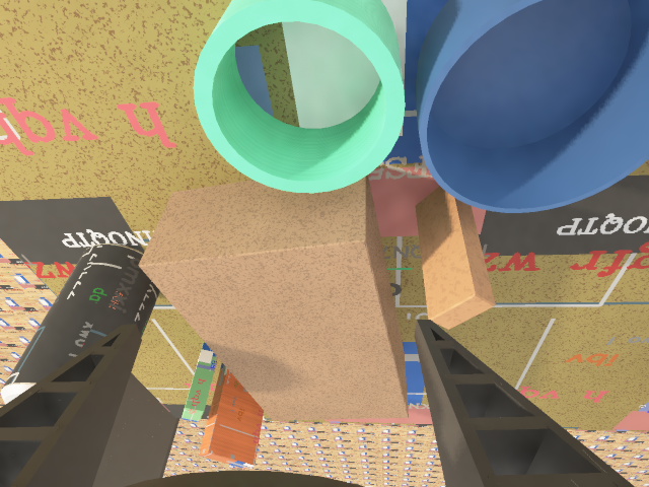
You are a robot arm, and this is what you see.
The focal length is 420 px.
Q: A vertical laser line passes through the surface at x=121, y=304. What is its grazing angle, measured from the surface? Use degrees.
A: About 0 deg.
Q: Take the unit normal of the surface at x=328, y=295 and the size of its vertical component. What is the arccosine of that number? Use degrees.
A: About 0 deg.
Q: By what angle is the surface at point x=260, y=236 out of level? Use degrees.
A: About 90 deg.
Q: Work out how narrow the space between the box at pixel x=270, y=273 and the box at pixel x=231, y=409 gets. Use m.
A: About 0.018 m.
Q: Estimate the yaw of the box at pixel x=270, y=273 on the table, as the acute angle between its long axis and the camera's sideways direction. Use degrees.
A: About 77 deg.
